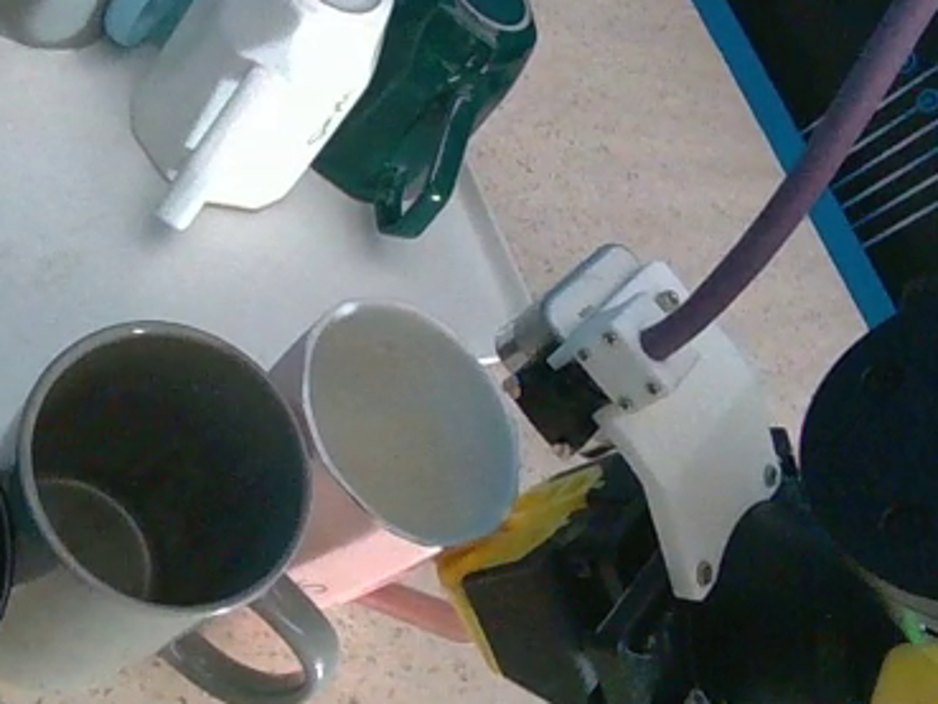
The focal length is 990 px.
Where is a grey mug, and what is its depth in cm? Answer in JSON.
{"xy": [161, 486], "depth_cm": 33.1}
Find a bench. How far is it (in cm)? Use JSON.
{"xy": [618, 156], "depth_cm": 65.1}
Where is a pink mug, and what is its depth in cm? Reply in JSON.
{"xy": [387, 448], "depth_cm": 33.5}
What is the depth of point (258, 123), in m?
0.401
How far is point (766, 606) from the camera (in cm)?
23.0
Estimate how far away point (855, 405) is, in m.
0.168
